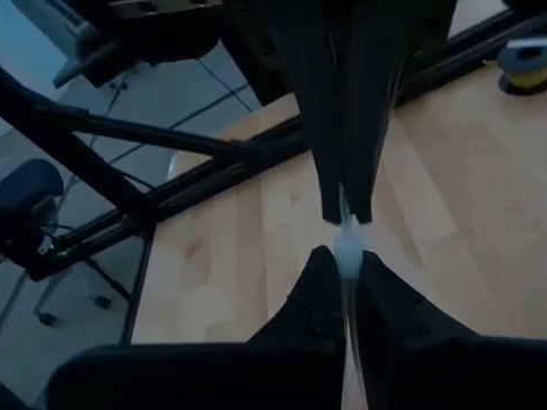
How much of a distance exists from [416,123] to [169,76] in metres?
3.402

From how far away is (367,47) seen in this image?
9.7 cm

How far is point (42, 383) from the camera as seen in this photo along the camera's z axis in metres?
1.646

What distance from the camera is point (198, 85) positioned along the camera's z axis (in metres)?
2.983

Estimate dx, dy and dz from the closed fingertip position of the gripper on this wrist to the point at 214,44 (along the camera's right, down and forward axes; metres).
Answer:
(-0.046, -0.089, 0.057)

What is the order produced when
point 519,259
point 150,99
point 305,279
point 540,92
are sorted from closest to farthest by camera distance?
point 305,279, point 519,259, point 540,92, point 150,99

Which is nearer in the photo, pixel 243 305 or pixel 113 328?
pixel 243 305

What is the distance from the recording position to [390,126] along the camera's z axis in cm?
48.7

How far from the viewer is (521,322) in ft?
0.882

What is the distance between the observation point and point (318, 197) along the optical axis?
474 millimetres

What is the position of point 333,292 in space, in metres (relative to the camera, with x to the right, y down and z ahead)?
(0.013, 0.018, 0.076)

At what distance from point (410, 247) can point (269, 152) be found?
267 millimetres

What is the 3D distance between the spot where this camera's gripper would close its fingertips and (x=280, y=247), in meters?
0.348

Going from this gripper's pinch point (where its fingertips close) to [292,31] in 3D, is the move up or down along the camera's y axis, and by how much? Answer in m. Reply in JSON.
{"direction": "up", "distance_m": 0.068}

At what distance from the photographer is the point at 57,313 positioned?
191.4 cm

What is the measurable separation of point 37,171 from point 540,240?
1.912m

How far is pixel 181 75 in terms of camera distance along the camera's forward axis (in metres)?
3.350

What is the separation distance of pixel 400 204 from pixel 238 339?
0.753 feet

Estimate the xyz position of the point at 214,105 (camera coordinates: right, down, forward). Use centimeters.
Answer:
(-39.7, -68.7, 260.4)

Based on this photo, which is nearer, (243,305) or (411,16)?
(411,16)

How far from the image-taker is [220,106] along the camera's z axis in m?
2.552

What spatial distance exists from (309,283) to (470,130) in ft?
1.347

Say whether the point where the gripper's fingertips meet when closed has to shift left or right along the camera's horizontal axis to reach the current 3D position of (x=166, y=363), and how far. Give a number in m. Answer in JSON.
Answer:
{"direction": "left", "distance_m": 0.031}

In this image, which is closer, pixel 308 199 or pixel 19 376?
pixel 308 199

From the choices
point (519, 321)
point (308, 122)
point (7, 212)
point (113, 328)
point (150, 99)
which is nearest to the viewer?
point (308, 122)

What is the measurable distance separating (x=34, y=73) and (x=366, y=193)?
16.474ft

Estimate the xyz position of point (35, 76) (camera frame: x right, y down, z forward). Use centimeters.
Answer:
(-252.8, -137.1, 419.1)
